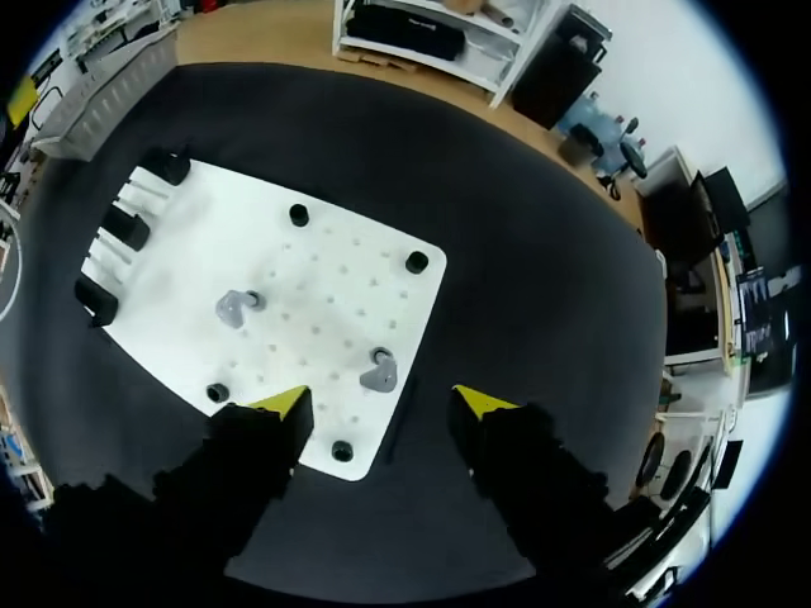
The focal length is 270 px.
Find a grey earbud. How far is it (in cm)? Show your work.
Pixel: (378, 371)
Edge pixels: (373, 389), (392, 356)
Apparent size = √((392 − 373)² + (389 − 356)²) = 38 px
Actual size ≈ 1.8 cm
Distance from the camera = focal length × actual size / apparent size = 270 × 1.8 / 38 = 12.8 cm
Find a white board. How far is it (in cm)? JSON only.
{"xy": [323, 291], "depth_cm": 15.7}
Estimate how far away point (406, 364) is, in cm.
15.7
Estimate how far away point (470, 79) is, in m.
1.22
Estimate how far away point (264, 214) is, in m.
0.16
